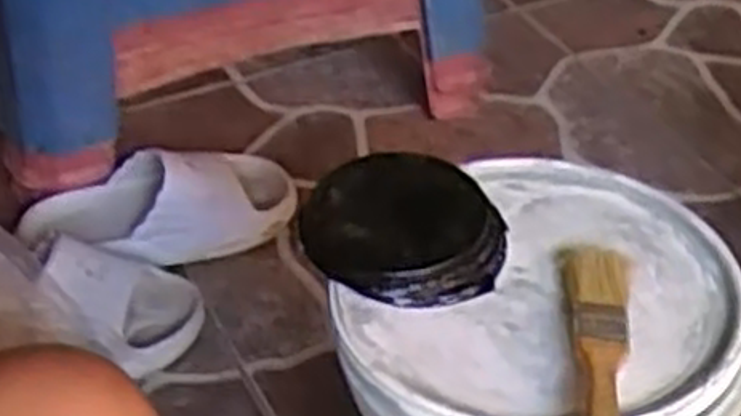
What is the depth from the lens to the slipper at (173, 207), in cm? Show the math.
Opposite edges: (30, 204), (291, 218)
Actual span across the line of sight ≈ 17.7 cm
Apparent span = √((291 - 30)² + (218 - 204)²) = 261 px
Focal length ≈ 1160 px
Depth = focal length · actual span / apparent span = 1160 · 17.7 / 261 = 78.7 cm
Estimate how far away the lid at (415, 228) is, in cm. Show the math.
Opposite edges: (296, 228), (507, 228)
Actual span across the line of sight ≈ 9.4 cm
Apparent span = 507 - 296 = 211 px
Depth = focal length · actual span / apparent span = 1160 · 9.4 / 211 = 51.7 cm
